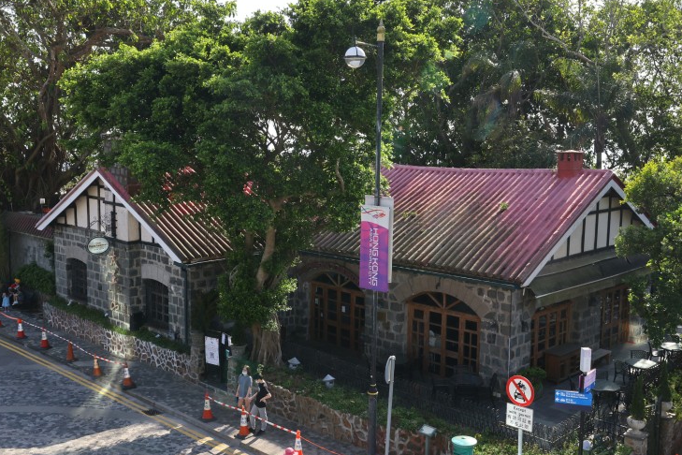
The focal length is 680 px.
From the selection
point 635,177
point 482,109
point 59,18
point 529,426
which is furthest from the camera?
point 482,109

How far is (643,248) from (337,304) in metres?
9.93

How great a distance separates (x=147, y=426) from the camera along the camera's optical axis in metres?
17.5

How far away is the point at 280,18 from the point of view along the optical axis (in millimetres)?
16947

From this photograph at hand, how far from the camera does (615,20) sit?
3799 centimetres

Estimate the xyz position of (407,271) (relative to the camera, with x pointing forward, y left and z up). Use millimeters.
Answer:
(19570, -1909, -1256)

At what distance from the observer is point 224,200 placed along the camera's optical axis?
16843 millimetres

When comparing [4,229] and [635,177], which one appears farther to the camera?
[4,229]

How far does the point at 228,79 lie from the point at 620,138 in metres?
27.7

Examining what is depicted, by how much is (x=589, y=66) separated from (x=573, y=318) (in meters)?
20.7

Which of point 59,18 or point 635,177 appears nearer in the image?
point 635,177

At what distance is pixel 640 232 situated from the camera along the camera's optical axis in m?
17.4

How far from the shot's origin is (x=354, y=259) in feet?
69.1

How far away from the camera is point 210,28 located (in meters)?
18.6

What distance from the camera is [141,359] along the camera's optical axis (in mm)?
22760

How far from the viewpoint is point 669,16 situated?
35.5 metres

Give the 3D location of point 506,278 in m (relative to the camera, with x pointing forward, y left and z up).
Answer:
(17.36, -4.22, -1.30)

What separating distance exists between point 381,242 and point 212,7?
8.57 metres

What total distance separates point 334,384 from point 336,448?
2.13m

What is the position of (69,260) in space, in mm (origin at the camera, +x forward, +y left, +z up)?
(27499, 11018, -1354)

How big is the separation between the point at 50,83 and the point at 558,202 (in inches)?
950

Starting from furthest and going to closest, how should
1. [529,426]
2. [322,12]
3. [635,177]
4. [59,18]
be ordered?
[59,18]
[635,177]
[322,12]
[529,426]

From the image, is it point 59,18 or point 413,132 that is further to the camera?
point 413,132
